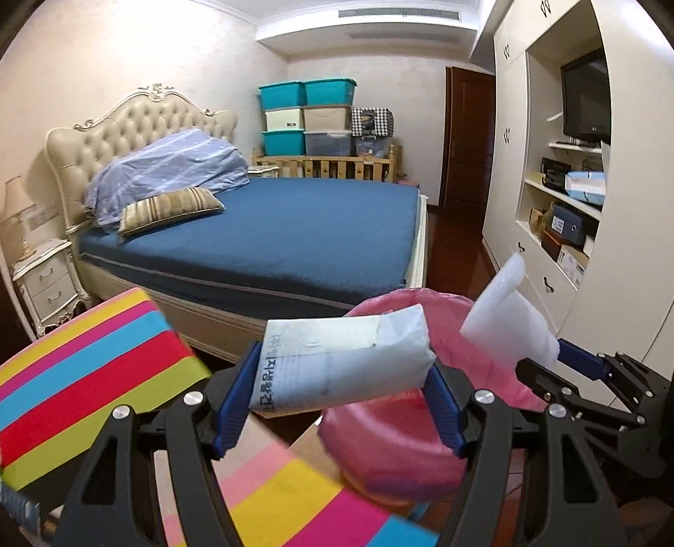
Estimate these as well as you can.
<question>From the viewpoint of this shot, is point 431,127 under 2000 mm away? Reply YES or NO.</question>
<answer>NO</answer>
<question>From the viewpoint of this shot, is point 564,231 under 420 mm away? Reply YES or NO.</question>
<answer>NO</answer>
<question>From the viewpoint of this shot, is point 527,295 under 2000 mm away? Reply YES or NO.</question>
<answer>YES</answer>
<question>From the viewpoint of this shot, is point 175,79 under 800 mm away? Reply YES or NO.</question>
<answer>NO</answer>
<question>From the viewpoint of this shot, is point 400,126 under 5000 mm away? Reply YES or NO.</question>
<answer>YES</answer>
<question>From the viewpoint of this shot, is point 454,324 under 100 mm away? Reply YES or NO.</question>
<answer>NO</answer>
